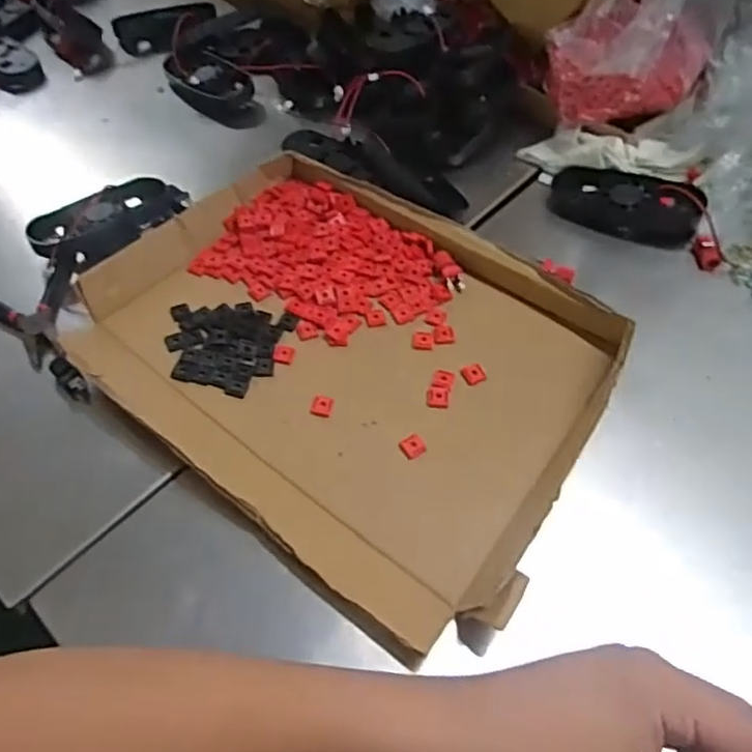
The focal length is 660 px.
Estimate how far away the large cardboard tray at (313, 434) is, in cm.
44.8
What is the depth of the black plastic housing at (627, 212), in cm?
53.9
